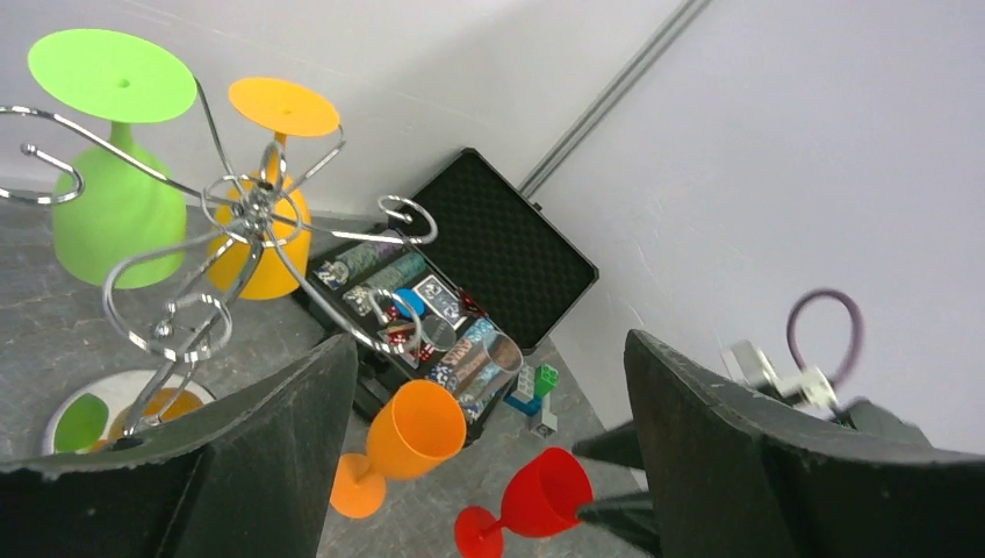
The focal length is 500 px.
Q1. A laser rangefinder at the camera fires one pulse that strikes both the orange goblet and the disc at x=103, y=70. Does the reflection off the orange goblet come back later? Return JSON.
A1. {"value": "yes"}

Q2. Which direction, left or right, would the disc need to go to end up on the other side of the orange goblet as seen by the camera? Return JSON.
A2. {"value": "right"}

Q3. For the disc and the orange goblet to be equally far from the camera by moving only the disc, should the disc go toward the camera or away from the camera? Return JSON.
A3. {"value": "away from the camera"}

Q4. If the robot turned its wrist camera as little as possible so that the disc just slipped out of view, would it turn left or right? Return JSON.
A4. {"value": "right"}

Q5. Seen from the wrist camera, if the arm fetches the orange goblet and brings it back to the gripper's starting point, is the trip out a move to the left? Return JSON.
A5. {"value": "yes"}

